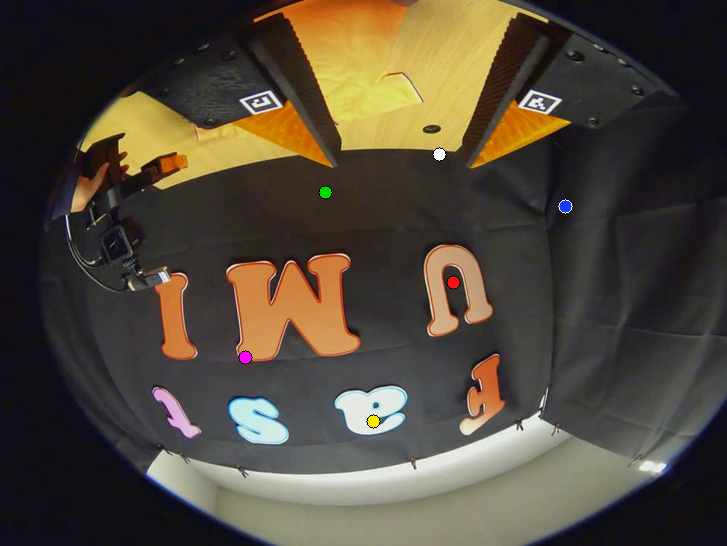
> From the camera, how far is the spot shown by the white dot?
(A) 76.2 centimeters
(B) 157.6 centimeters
(A) 76.2 centimeters
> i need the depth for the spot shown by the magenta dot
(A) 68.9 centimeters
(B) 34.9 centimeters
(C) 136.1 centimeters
(A) 68.9 centimeters
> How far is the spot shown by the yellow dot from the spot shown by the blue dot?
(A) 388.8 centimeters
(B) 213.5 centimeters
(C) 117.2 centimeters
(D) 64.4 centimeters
(C) 117.2 centimeters
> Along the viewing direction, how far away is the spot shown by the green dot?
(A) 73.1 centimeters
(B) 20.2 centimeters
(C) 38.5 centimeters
(A) 73.1 centimeters
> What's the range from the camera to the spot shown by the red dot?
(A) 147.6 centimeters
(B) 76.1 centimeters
(B) 76.1 centimeters
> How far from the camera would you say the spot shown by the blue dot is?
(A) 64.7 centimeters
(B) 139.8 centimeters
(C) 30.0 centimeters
(A) 64.7 centimeters
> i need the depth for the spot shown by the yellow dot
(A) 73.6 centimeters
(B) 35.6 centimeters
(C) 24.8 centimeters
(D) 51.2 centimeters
(A) 73.6 centimeters
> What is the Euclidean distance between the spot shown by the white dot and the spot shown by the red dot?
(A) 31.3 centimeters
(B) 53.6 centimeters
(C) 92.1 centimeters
(B) 53.6 centimeters
